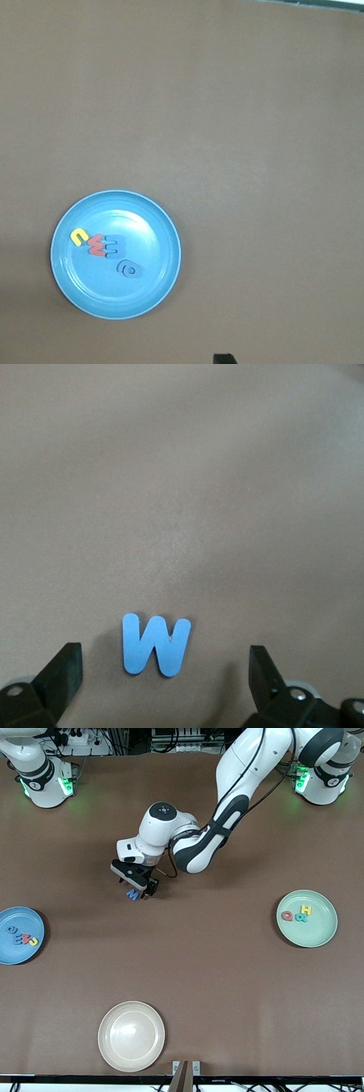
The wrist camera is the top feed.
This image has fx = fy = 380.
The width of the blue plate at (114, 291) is 19.6 cm.
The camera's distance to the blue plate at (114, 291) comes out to 60.0 cm.
